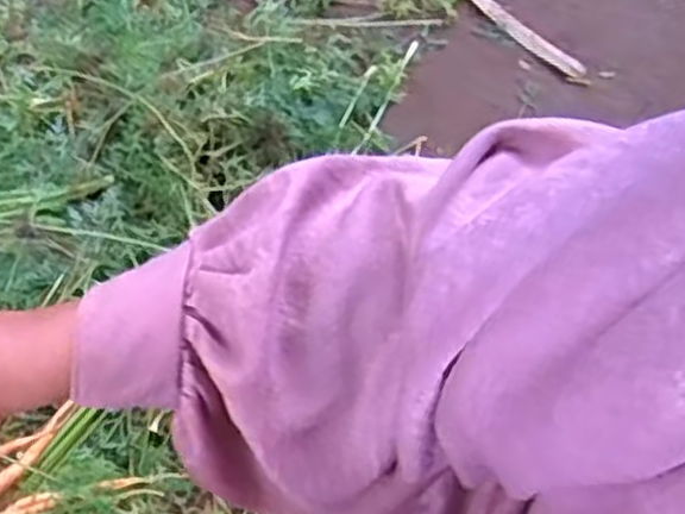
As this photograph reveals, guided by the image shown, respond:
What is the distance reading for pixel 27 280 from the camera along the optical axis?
792mm

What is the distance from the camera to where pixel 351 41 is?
100.4 centimetres

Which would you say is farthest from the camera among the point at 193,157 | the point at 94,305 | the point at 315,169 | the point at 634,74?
the point at 634,74

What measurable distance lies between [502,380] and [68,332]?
0.176 meters

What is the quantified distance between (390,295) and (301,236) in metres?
0.049

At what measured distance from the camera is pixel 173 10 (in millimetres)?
1010

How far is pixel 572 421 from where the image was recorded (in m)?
0.265

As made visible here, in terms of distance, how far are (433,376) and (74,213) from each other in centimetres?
57.3

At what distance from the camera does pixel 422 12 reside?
3.408 feet

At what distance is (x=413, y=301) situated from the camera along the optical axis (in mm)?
350

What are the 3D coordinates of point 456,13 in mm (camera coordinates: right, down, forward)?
(130, -284, 1044)

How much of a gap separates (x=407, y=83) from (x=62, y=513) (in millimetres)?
586

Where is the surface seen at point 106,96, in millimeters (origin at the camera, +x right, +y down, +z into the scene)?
(-243, -165, 882)

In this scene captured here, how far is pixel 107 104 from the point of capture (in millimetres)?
874

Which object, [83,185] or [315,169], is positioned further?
[83,185]

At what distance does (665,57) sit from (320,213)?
0.773m

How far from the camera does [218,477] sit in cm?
38.7

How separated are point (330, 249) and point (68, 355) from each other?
0.119 m

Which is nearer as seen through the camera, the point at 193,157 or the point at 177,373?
the point at 177,373

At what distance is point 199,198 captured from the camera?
85.2 cm

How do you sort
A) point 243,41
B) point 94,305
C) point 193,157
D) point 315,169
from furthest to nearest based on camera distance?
point 243,41, point 193,157, point 315,169, point 94,305

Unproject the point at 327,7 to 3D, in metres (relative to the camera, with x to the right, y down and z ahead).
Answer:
(-0.019, -0.289, 1.024)

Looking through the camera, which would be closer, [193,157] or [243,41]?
[193,157]
